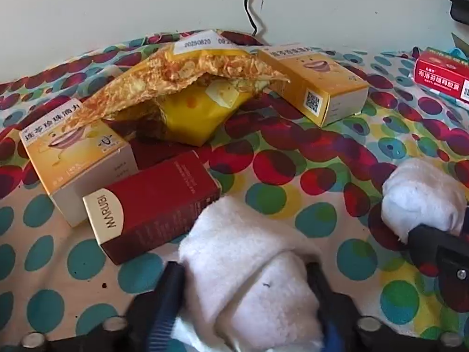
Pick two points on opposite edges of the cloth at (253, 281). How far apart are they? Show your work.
Real size ≈ 4.2 cm
Edge pixels: (186, 277), (307, 285)
Apparent size = √((307 − 186)² + (285 − 277)²) = 121 px
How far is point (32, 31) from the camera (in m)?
0.23
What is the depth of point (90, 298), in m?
0.12
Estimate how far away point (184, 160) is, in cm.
14.2
